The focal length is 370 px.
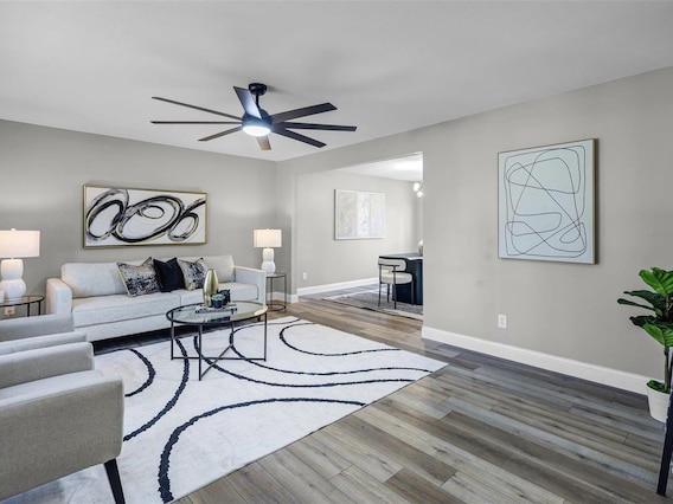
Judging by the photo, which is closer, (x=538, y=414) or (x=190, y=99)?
(x=538, y=414)

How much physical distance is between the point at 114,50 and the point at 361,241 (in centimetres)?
614

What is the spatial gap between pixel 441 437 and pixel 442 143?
9.83 feet

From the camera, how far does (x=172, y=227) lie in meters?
5.22

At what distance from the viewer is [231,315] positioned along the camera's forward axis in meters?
3.33

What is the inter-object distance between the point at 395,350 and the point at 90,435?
112 inches

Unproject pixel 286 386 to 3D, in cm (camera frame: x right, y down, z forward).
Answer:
(-40, 107, 293)

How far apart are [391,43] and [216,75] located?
1.37 m

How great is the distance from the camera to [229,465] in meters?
1.95

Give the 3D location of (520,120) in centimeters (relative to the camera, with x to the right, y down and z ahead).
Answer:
(172, -124, 347)

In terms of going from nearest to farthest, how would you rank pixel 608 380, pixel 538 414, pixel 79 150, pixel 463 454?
pixel 463 454
pixel 538 414
pixel 608 380
pixel 79 150

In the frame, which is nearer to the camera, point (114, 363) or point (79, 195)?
point (114, 363)

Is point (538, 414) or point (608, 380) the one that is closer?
point (538, 414)

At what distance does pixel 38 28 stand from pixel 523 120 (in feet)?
12.3

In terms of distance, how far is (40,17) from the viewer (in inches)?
82.3

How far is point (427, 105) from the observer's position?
3.57 m

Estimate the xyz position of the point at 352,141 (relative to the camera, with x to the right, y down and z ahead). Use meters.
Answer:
(0.21, -1.50, 5.00)

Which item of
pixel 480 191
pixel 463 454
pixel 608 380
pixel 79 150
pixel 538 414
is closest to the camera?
pixel 463 454

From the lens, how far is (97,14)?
2.07 meters

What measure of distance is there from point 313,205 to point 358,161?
7.23 feet

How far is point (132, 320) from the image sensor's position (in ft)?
13.1

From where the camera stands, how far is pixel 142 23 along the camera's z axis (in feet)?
7.07

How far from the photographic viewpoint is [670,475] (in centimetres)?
194
